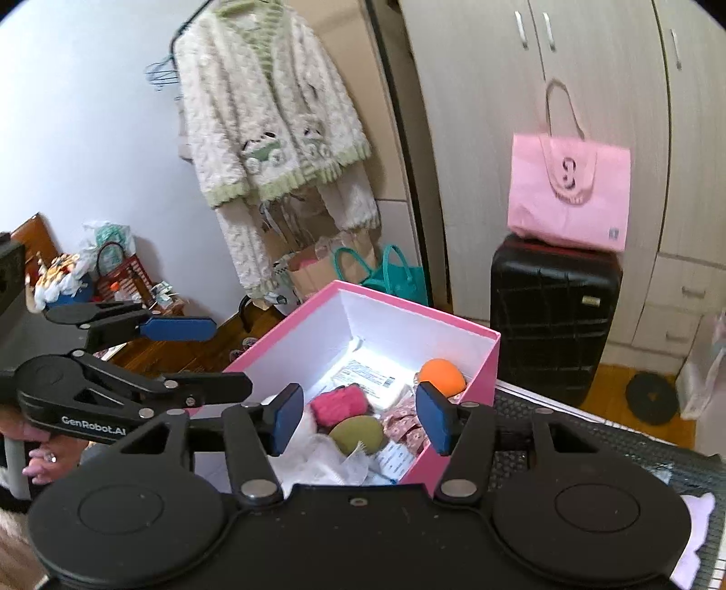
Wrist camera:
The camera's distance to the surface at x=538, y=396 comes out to 33.5 centimetres.
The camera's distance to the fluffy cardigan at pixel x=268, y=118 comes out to 81.3 centimetres.
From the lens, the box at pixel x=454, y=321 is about 30.4 centimetres away.
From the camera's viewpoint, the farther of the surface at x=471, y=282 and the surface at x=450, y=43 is the surface at x=471, y=282.
